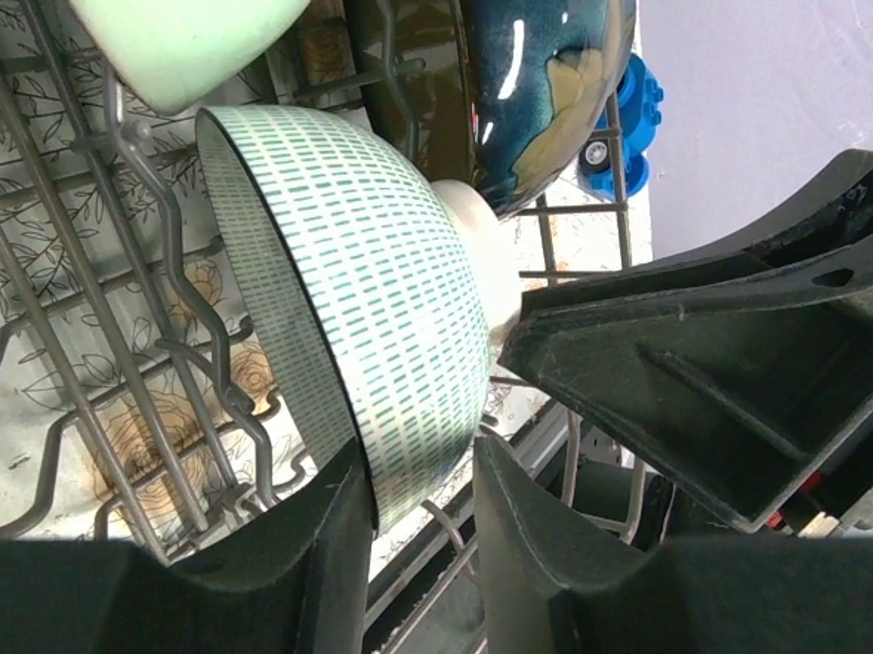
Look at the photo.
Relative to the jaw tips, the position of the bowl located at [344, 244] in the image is higher.
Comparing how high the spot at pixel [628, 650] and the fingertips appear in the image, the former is lower.
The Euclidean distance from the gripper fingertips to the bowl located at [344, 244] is 0.05 m.
